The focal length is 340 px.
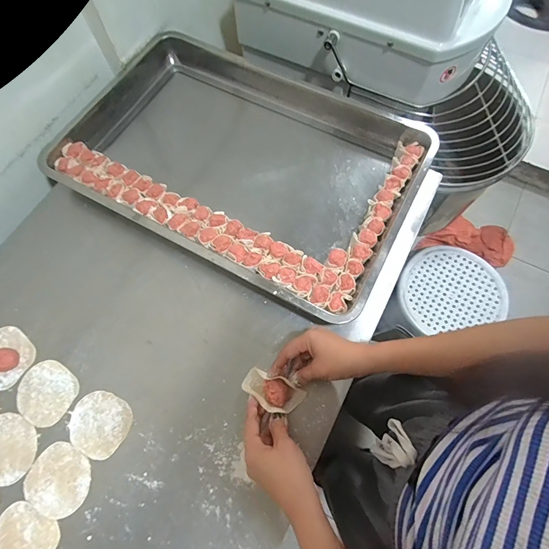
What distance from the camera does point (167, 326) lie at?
20.34 inches

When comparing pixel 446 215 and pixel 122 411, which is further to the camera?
pixel 446 215

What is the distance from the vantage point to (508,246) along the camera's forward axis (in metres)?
1.43

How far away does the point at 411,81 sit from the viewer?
0.69m

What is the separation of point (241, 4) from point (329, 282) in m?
0.66

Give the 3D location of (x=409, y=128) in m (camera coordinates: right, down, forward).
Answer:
(0.238, -0.257, 0.590)

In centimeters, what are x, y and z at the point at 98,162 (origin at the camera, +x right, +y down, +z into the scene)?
(-30.5, -19.5, 58.2)

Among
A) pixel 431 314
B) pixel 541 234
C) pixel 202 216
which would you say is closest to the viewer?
pixel 202 216

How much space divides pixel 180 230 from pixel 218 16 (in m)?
0.61

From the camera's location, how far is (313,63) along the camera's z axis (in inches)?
29.99

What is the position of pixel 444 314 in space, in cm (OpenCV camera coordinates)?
(43.2, 10.2, 85.2)

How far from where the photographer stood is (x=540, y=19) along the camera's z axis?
196.3 centimetres

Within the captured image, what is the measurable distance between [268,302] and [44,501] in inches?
15.31

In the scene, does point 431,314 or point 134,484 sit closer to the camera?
point 134,484

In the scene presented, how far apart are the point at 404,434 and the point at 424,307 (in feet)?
1.84

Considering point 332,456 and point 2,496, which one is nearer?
point 2,496

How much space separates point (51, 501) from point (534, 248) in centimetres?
175.7

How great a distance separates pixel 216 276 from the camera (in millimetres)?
548

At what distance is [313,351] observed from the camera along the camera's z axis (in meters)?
0.43

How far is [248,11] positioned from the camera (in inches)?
28.76

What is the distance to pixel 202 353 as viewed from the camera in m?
0.50

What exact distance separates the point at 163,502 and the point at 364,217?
0.51m

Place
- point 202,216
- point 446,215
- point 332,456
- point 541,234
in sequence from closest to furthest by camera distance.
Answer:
point 202,216 < point 446,215 < point 332,456 < point 541,234
